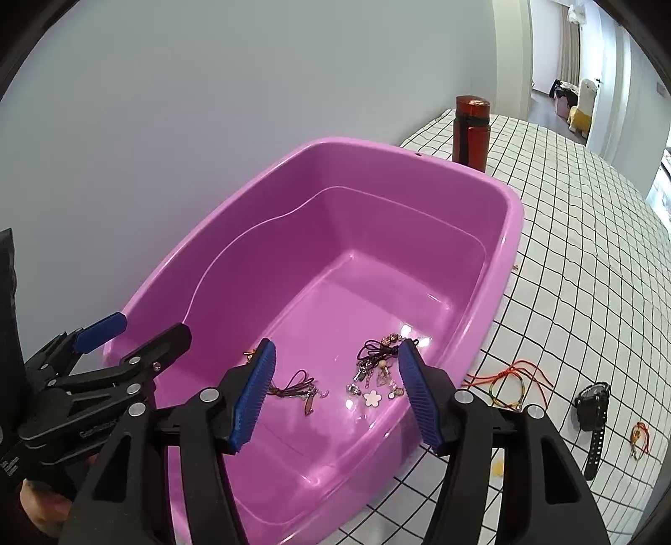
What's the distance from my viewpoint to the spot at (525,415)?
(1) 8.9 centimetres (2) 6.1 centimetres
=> 2
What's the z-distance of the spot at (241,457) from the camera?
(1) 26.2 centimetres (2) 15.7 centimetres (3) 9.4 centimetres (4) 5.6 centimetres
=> 1
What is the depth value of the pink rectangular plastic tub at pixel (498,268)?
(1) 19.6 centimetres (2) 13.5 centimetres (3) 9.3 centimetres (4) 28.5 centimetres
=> 2
